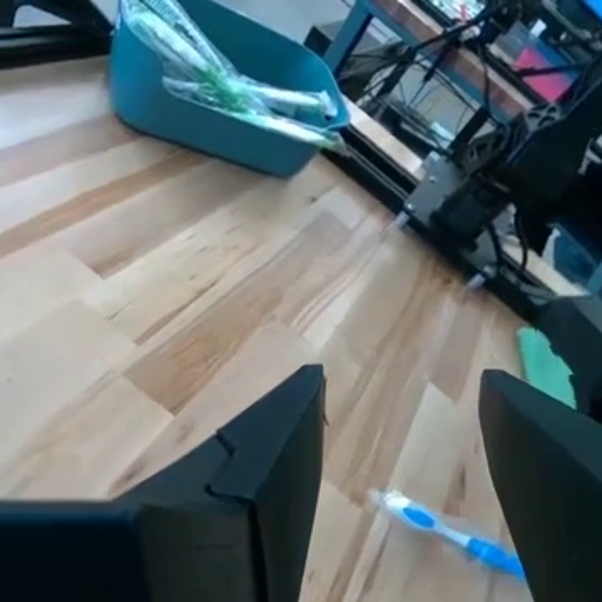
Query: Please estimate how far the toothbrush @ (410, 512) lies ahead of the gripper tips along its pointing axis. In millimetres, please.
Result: 191 mm more.
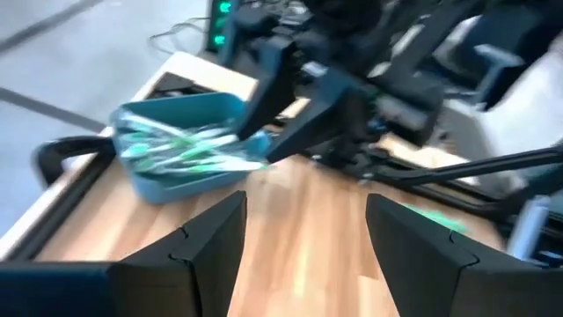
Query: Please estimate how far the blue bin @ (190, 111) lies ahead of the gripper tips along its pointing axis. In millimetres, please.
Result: 361 mm more.
